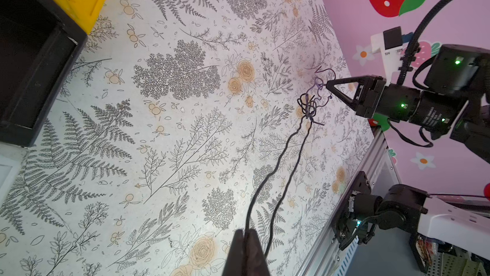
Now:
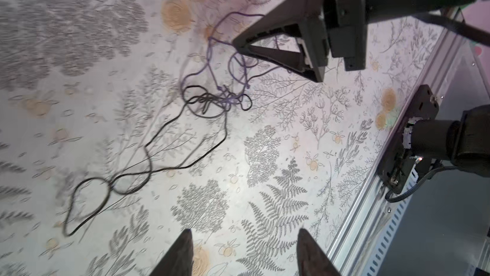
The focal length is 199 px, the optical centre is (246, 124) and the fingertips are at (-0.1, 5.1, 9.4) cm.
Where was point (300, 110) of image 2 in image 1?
[288, 161]
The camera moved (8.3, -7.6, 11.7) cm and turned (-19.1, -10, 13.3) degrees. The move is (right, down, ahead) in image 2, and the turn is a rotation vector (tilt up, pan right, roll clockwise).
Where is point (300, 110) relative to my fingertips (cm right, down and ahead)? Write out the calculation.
Match in image 1: (288, 161)
Lens distortion: small, but non-square pixels can throw off triangulation
Estimated depth ~ 27.5 cm
Right of the camera = (x - centre x) * depth / focal length = (300 - 246) * 27.5 / 199 = 7.5 cm
Down from the camera = (y - centre y) * depth / focal length = (110 - 124) * 27.5 / 199 = -1.9 cm
From the fingertips = (right, down, depth) - fingertips = (7.5, -1.9, 27.5) - (-0.1, 5.1, 9.4) = (7.6, -7.0, 18.1) cm
Would the fingertips close on that exact spot? no
